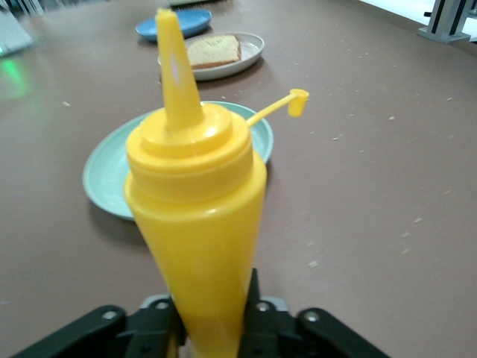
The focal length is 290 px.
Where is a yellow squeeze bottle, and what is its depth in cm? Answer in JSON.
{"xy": [194, 186], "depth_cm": 6.5}
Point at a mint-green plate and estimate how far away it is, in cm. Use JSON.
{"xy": [106, 168], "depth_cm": 31.8}
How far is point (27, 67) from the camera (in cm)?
69.6
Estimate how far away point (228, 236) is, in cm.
7.3
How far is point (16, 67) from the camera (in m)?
0.709
